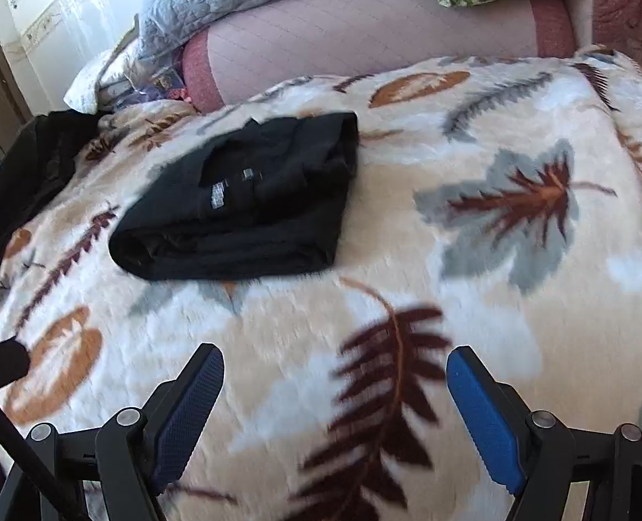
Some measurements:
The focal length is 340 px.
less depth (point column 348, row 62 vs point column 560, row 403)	point column 560, row 403
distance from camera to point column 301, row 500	116 mm
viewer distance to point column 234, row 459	136 mm
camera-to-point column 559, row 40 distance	404 mm
